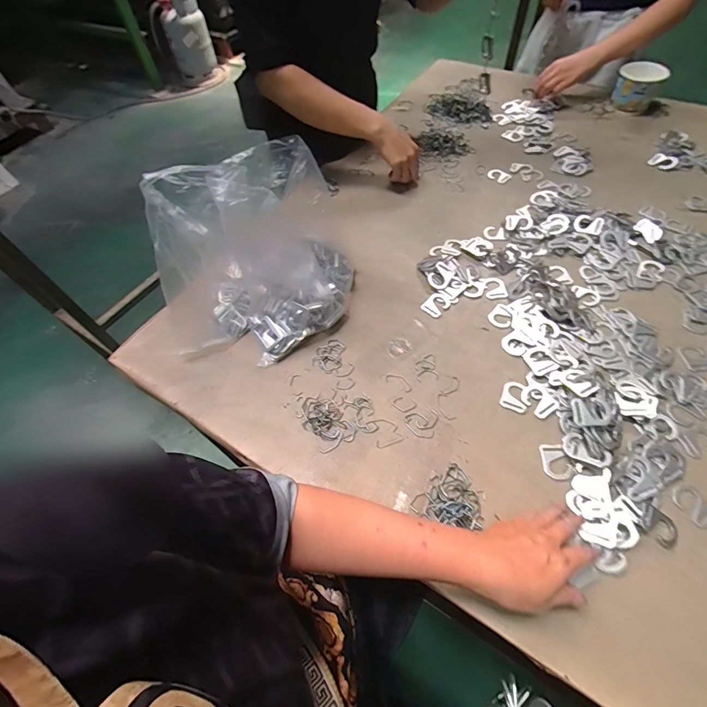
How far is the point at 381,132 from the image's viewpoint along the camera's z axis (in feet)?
2.428

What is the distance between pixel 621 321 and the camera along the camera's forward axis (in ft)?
1.919

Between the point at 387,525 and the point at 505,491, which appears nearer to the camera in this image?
the point at 387,525

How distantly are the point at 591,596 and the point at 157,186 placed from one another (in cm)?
68.2

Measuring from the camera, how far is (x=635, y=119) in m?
0.915

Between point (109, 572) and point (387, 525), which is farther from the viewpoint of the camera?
point (387, 525)

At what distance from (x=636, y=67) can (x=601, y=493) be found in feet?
3.404

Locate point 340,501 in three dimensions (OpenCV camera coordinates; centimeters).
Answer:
(-1.3, 14.8, 37.5)

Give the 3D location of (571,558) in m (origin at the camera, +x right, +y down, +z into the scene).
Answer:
(0.210, 0.198, 0.362)

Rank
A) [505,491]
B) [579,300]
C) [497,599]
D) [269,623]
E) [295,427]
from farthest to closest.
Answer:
[579,300] > [295,427] > [505,491] > [497,599] > [269,623]

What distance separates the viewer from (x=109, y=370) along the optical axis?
5.539 ft

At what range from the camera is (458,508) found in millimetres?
446

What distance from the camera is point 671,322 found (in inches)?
22.82

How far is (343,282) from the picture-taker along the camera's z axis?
0.638m

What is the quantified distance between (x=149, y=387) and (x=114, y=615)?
0.439 meters

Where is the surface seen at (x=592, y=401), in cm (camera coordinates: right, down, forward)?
(30.8, 6.2, 48.3)

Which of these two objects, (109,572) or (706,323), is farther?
(706,323)

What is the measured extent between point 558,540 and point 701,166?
88.3 cm

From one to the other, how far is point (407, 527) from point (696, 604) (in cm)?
32.1

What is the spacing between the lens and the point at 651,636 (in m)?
0.376

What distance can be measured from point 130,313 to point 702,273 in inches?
61.42

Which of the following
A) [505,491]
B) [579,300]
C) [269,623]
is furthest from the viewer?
[579,300]

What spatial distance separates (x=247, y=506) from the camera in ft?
0.998
